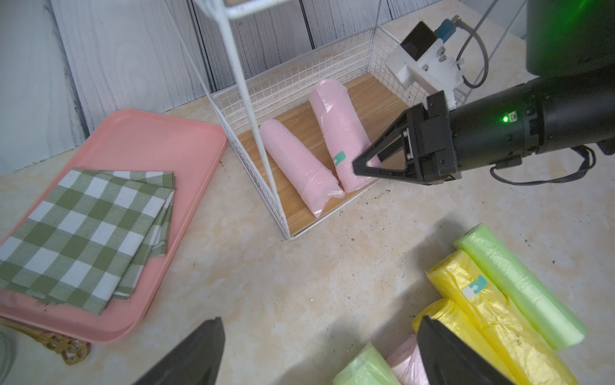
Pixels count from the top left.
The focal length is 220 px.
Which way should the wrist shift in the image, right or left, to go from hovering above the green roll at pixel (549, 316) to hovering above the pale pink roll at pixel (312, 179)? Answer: left
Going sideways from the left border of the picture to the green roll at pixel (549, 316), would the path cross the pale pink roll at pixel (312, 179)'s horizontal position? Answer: yes
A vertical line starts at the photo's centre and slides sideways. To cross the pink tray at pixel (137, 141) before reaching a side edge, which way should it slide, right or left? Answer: left
